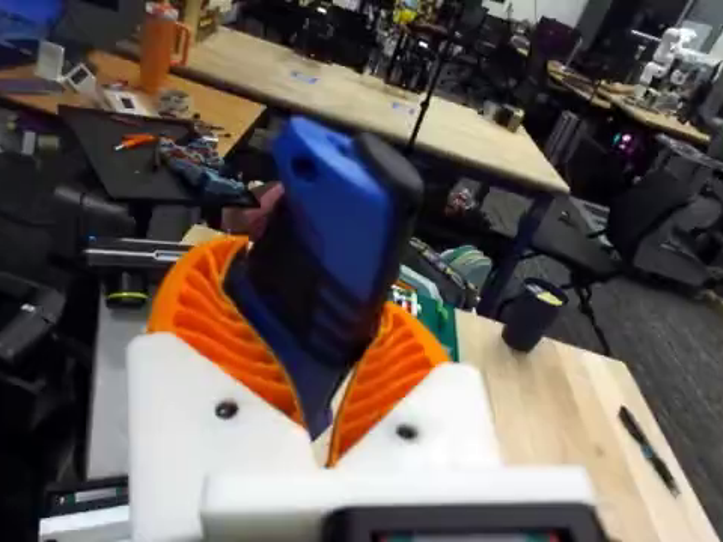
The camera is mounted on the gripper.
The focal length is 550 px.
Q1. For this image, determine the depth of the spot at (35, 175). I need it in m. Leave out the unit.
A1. 2.47

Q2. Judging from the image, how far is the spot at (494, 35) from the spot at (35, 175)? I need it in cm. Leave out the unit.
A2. 354

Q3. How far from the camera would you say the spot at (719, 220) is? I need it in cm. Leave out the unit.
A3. 389

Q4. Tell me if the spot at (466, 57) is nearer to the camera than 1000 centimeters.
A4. yes

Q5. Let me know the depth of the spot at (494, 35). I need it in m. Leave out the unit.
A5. 4.43

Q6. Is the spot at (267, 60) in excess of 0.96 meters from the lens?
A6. yes

